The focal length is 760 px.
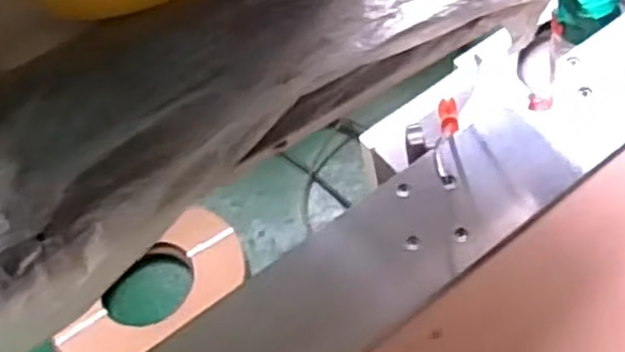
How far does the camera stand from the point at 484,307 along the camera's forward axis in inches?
22.43

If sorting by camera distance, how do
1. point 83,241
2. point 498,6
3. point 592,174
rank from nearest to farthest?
point 83,241
point 498,6
point 592,174

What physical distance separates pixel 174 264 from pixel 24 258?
1.226 meters

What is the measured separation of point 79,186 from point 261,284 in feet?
0.663

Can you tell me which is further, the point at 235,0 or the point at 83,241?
the point at 235,0

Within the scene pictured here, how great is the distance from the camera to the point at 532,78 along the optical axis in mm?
1068

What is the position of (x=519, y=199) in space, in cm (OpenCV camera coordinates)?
(23.1, 2.7, 82.7)

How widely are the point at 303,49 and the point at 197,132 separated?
89 mm

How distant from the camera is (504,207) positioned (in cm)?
81.5

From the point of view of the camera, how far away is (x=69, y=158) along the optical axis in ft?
1.712

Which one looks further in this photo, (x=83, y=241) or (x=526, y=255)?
(x=526, y=255)

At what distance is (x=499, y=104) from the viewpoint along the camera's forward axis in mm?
1079

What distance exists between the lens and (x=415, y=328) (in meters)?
0.580

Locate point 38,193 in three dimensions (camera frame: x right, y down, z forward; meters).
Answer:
(-0.167, 0.010, 0.505)

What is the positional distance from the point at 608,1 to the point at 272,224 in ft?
3.289

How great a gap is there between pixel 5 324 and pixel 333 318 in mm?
273

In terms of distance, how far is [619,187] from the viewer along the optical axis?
0.608 metres

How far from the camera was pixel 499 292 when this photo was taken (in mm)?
572

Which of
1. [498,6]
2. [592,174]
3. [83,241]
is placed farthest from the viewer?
[592,174]

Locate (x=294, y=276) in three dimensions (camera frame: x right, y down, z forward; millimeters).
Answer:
(-13, 84, 656)

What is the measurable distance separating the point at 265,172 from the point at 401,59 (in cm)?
124.9

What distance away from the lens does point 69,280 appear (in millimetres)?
471

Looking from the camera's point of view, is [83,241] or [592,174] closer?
[83,241]
